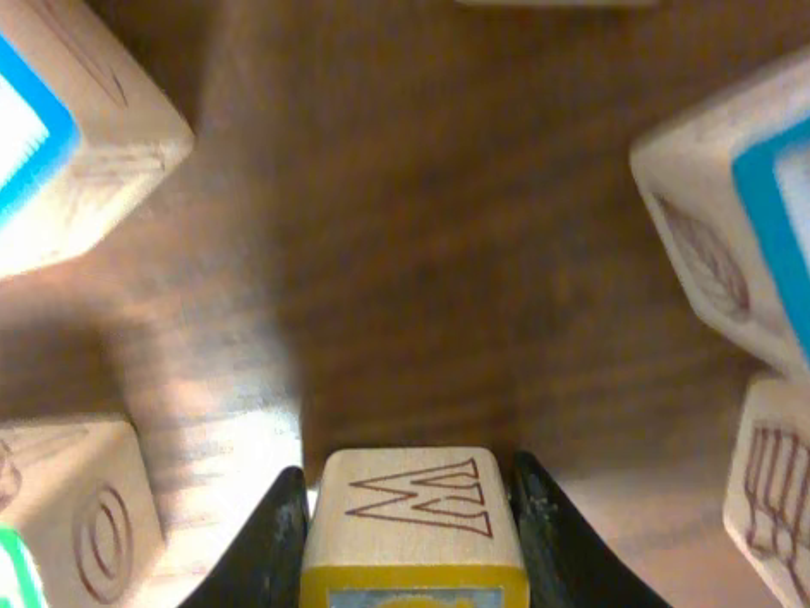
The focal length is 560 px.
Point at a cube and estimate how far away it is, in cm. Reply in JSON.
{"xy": [411, 555], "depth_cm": 7.2}
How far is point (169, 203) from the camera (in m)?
0.091
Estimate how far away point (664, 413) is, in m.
0.095
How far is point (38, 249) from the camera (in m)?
0.076
